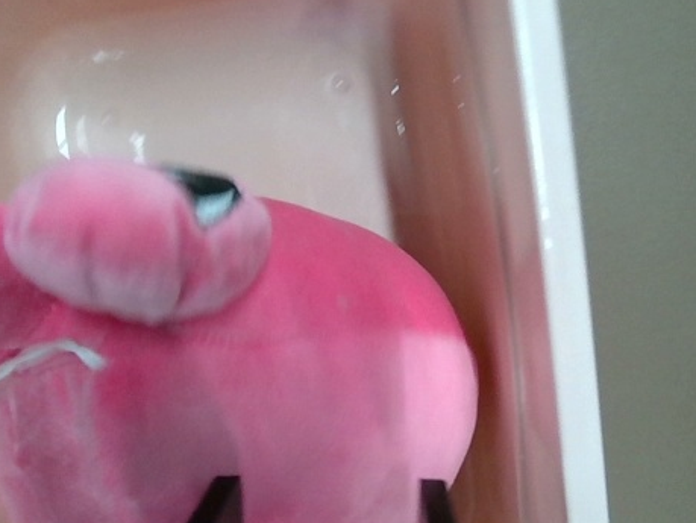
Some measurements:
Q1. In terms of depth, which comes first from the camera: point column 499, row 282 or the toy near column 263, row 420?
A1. toy near column 263, row 420

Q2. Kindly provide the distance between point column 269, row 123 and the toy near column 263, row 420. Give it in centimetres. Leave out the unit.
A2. 16.3

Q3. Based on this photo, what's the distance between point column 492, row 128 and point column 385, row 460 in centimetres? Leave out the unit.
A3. 10.9

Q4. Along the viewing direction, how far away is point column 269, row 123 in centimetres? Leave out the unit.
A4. 28.7

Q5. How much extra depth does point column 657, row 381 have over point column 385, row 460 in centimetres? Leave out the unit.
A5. 11.3

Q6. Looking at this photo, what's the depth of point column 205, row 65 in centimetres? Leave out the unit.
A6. 28.6

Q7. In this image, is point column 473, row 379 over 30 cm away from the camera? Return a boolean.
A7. false

